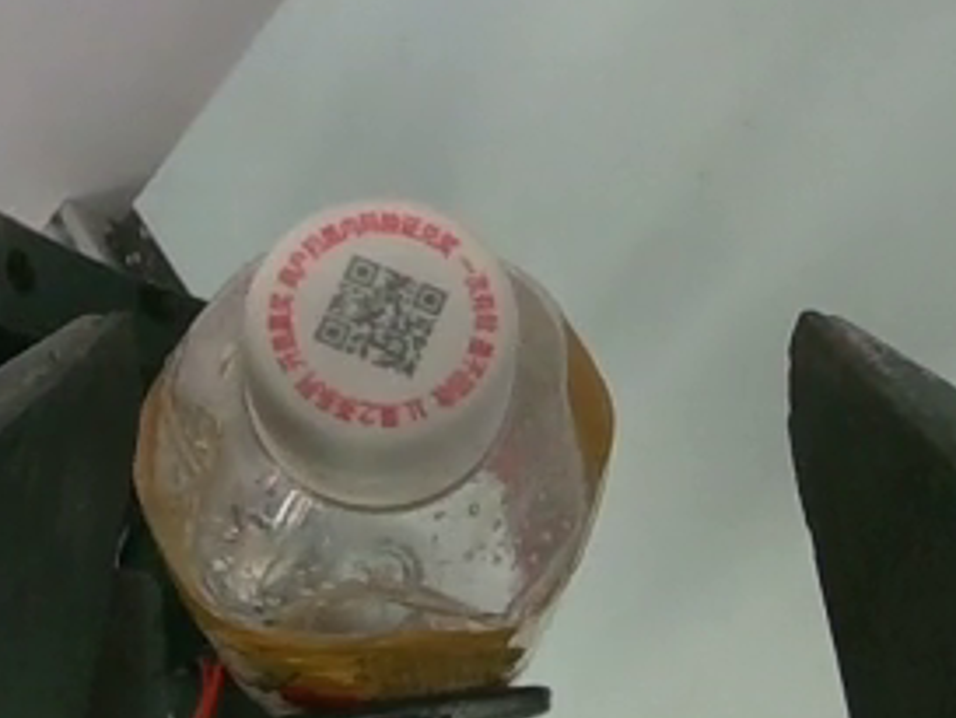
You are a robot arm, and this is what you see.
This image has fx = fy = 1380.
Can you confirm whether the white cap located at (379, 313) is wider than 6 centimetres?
no
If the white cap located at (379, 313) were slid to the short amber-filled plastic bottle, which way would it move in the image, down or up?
down
